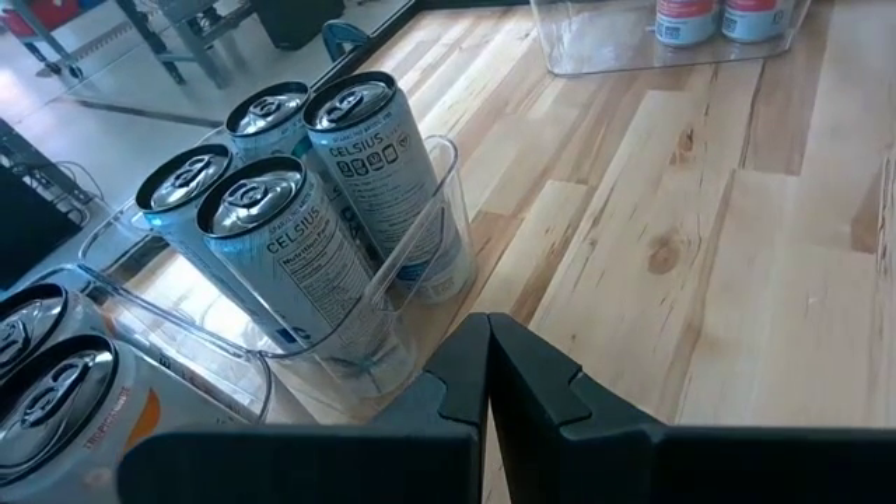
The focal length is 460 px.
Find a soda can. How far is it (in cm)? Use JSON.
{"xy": [272, 226], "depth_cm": 19.0}
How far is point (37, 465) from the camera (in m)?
0.137
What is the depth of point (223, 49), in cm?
342.9
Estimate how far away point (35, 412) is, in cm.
15.1
